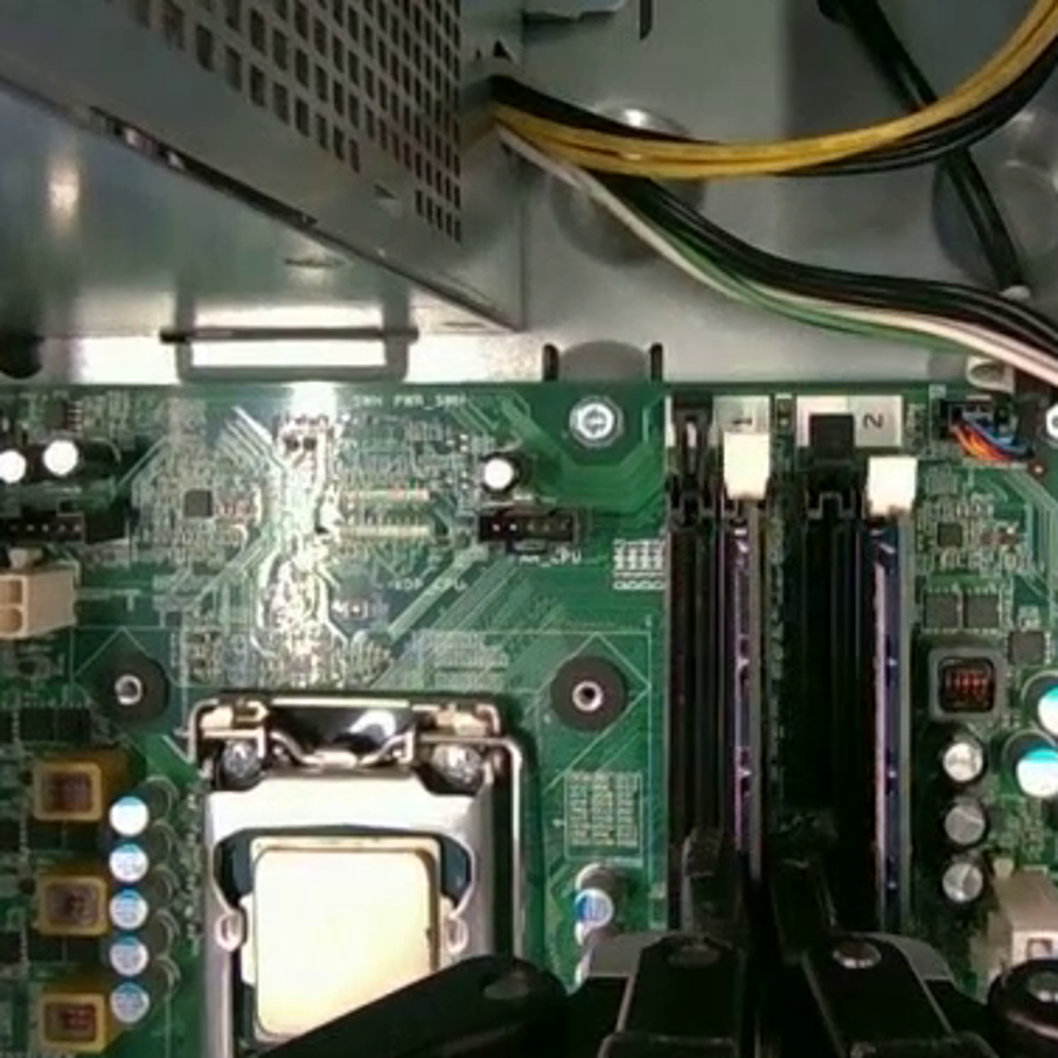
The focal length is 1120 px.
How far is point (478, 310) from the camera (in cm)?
16.1
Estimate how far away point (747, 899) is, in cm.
14.2
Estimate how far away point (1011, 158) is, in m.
0.18
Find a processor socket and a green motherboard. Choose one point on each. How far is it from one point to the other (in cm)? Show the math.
Processor socket: at (352, 910), depth: about 17.2 cm
Green motherboard: at (408, 520), depth: about 17.7 cm
Gap across the image: about 6.1 cm
Depth gap = 17.7 - 17.2 = 0.5 cm
Distance = sqrt(gap across the image^2 + depth gap^2) = sqrt(6.1^2 + 0.5^2) = 6.1 cm
